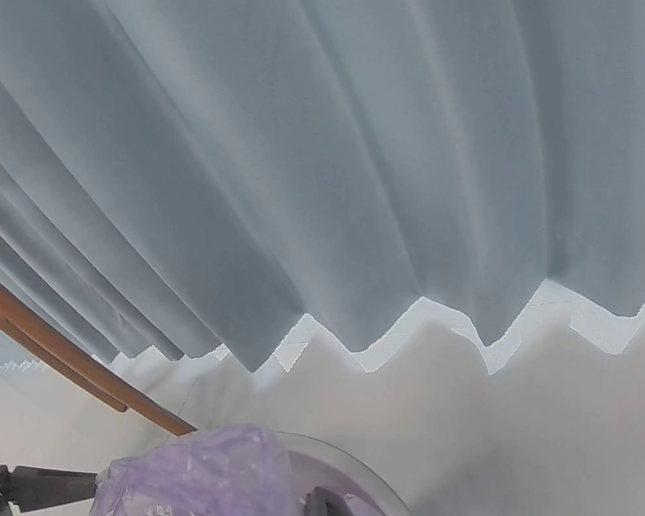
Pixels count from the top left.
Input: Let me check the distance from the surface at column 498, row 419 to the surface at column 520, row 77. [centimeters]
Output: 35.8 cm
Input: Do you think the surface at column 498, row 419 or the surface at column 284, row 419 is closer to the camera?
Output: The surface at column 498, row 419
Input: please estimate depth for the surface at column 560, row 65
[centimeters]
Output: 24.4 cm
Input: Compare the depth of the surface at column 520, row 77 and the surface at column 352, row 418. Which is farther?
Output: The surface at column 352, row 418
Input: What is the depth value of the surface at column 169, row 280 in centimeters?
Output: 44.2 cm
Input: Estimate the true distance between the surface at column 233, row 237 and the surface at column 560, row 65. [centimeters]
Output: 43.4 cm
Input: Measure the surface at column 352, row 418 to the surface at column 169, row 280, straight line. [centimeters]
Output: 31.6 cm
